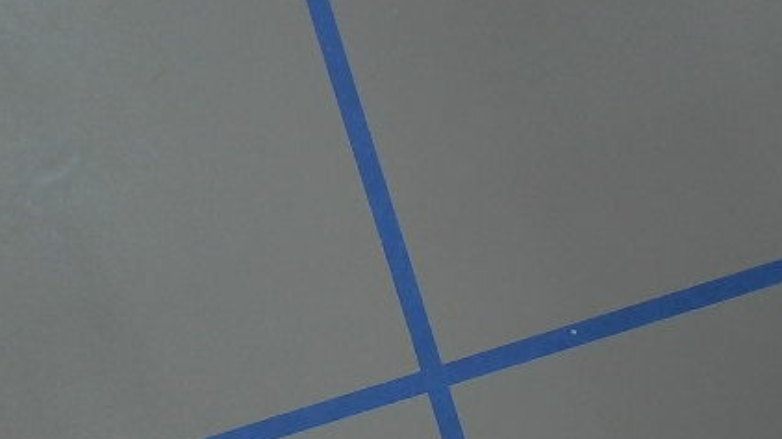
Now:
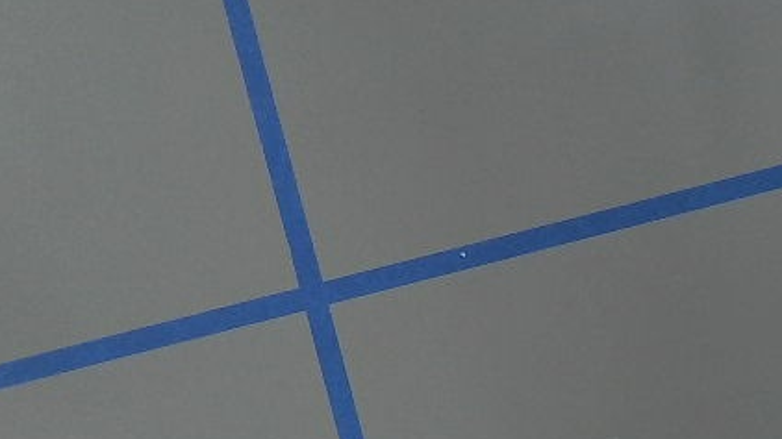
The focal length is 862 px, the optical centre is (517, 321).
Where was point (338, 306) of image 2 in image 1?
[457, 387]
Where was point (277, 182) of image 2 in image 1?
[395, 273]
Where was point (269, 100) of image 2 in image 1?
[385, 197]
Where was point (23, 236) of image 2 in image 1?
[172, 335]
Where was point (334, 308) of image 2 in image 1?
[454, 389]
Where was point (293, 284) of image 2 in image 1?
[415, 368]
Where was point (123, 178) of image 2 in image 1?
[257, 278]
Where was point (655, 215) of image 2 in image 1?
[762, 283]
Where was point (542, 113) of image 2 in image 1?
[644, 191]
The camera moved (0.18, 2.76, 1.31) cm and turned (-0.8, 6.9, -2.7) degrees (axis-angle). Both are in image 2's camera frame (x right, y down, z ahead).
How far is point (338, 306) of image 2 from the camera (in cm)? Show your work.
Match in image 1: (457, 387)
Lens distortion: small
Without the rotation = (457, 387) rotated by (0.8, -6.9, 2.7) degrees = (349, 370)
Parallax in y = 370 − 306 = 64 px
Pixels from centre = 370 − 321 = 49 px
Depth = (focal length × move down − pixels from centre × move ahead) / parallax = (862 × 2.76 − 49 × 1.31) / 64 = (2379.12 − 64.19) / 64 = 2314.93 / 64 = 36.2 cm
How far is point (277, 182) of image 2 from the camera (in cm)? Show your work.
Match in image 1: (395, 273)
Lens distortion: small
Without the rotation = (395, 273) rotated by (0.8, -6.9, 2.7) degrees = (289, 251)
Parallax in y = 251 − 182 = 69 px
Pixels from centre = 251 − 321 = -70 px
Depth = (focal length × move down − pixels from centre × move ahead) / parallax = (862 × 2.76 − (-70) × 1.31) / 69 = (2379.12 − (-91.7)) / 69 = 2470.82 / 69 = 35.8 cm
